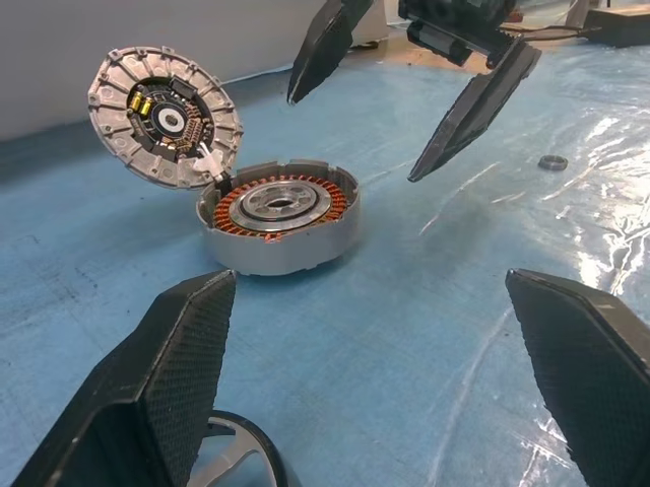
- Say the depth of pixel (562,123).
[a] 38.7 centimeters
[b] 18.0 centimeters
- [a] 38.7 centimeters
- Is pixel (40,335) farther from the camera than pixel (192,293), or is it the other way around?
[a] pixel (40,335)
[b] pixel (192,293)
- [a] pixel (40,335)
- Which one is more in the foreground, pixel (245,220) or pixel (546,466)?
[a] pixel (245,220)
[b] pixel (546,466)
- [b] pixel (546,466)
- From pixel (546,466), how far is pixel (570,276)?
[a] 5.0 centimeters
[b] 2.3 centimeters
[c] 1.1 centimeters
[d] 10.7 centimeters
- [d] 10.7 centimeters
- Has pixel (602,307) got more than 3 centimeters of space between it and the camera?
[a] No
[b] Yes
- [b] Yes
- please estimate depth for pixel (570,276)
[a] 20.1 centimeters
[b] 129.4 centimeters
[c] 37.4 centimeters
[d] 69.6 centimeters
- [a] 20.1 centimeters
